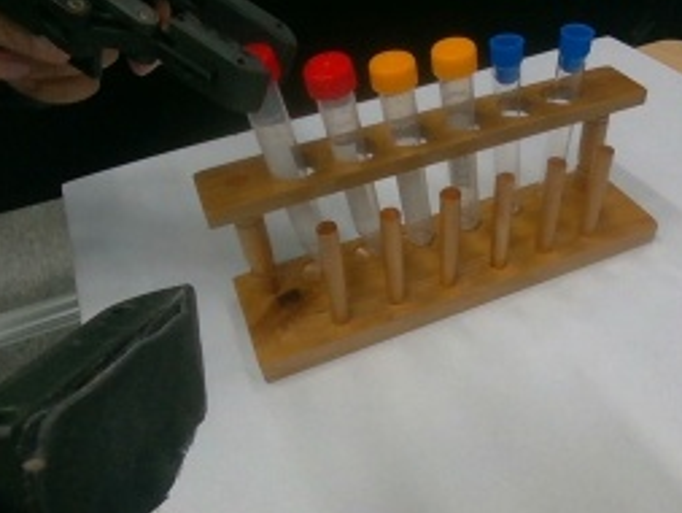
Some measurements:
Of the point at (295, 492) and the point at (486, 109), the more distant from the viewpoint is the point at (486, 109).
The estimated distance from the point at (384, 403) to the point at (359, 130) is 128 mm.
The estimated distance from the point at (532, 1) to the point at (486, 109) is 1069 mm.
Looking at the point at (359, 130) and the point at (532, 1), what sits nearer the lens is the point at (359, 130).
